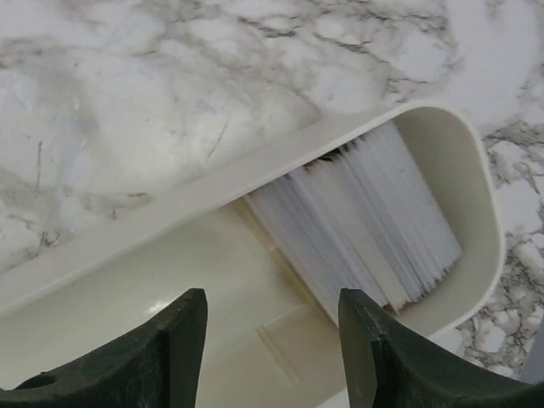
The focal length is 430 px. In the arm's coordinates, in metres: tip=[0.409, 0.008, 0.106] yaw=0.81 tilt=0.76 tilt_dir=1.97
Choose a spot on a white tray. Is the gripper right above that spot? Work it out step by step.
White tray: at (51, 309)
Where the gripper would land: (220, 246)
Gap right in the picture ≈ -0.083 m
Gap up in the picture ≈ -0.026 m
Picture right, in the arm's axes = (cos(yaw), sin(yaw)) = (cos(0.81), sin(0.81)) = (0.689, 0.724)
Picture up, in the arm's axes = (-sin(yaw), cos(yaw)) = (-0.724, 0.689)
Move = gap right × picture right + gap up × picture up = -0.083 × (0.689, 0.724) + (-0.026) × (-0.724, 0.689) = (-0.038, -0.078) m
Target = tip + move = (0.409, 0.008) + (-0.038, -0.078) = (0.371, -0.070) m
Distance to move = √((-0.038)² + (-0.078)²) = 0.087 m
Lined up (within 0.02 m)? 0.087 ≥ 0.02, so no
